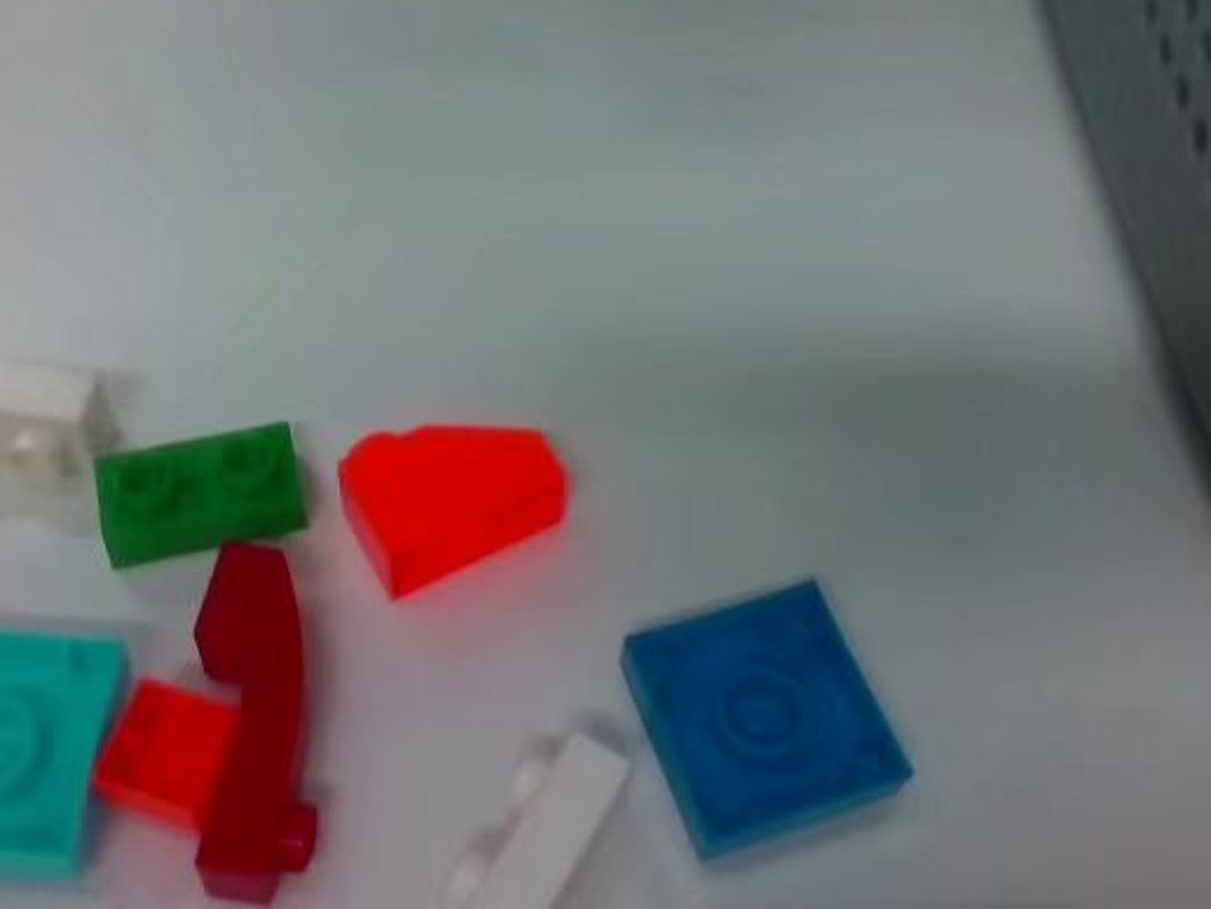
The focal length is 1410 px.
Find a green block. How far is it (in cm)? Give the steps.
Pixel: (188, 497)
Opposite edges: (101, 514), (298, 474)
Size in pixels = √((298 − 101)² + (514 − 474)²) = 201 px
True size ≈ 3.0 cm
Depth = focal length × true size ÷ size in pixels = 1410 × 3.0 ÷ 201 = 21.0 cm
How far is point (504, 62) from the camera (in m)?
0.292
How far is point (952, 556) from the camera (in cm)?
22.9
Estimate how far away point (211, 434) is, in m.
0.227
